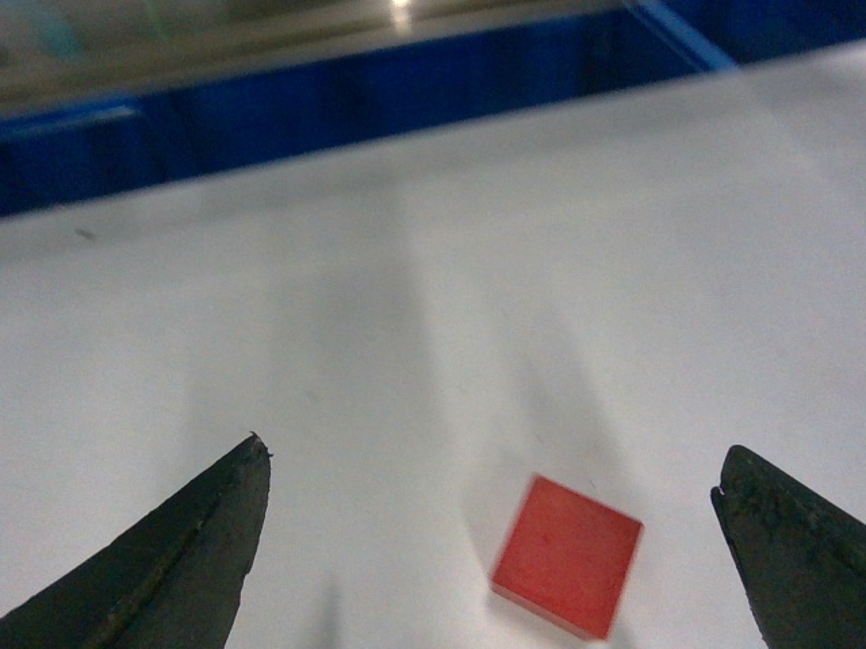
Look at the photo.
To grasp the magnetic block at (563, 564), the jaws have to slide right.
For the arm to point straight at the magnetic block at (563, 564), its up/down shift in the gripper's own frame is 80 mm down.
